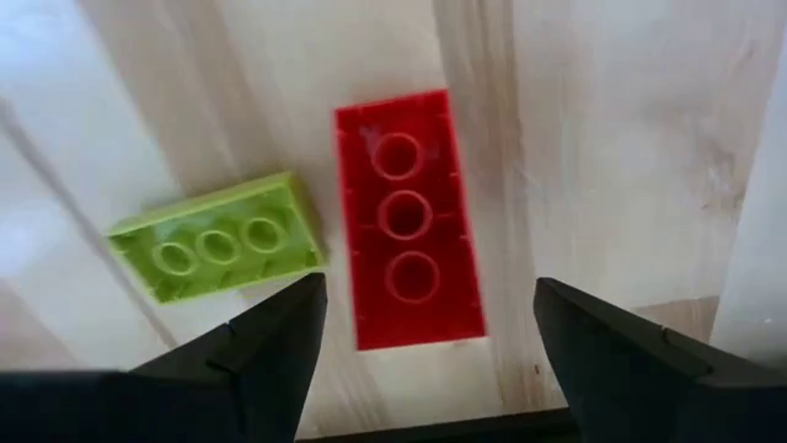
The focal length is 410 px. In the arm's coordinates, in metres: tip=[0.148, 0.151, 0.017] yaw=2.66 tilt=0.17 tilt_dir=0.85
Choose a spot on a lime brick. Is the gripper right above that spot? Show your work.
Lime brick: at (220, 234)
Where the gripper would land: (434, 291)
Error right in the picture ≈ -0.069 m
Error up in the picture ≈ 0.001 m
Picture right, in the arm's axes = (cos(yaw), sin(yaw)) = (cos(2.66), sin(2.66)) = (-0.886, 0.463)
Picture up, in the arm's axes = (-sin(yaw), cos(yaw)) = (-0.463, -0.886)
Move = error right × picture right + error up × picture up = -0.069 × (-0.886, 0.463) + 0.001 × (-0.463, -0.886) = (0.061, -0.033) m
New position = tip + move = (0.148, 0.151) + (0.061, -0.033) = (0.209, 0.118) m
Distance to move = √(0.061² + (-0.033)²) = 0.069 m
Lined up (within 0.02 m)? 0.069 ≥ 0.02, so no
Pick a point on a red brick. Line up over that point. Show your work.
Red brick: at (406, 220)
Where the gripper would land: (434, 291)
Error right in the picture ≈ -0.008 m
Error up in the picture ≈ 0.018 m
Picture right, in the arm's axes = (cos(yaw), sin(yaw)) = (cos(2.66), sin(2.66)) = (-0.886, 0.463)
Picture up, in the arm's axes = (-sin(yaw), cos(yaw)) = (-0.463, -0.886)
Move = error right × picture right + error up × picture up = -0.008 × (-0.886, 0.463) + 0.018 × (-0.463, -0.886) = (-0.001, -0.020) m
New position = tip + move = (0.148, 0.151) + (-0.001, -0.020) = (0.147, 0.131) m
Distance to move = √((-0.001)² + (-0.020)²) = 0.02002 m
Lined up before moving (within 0.02 m)? 0.02002 ≥ 0.02, so no
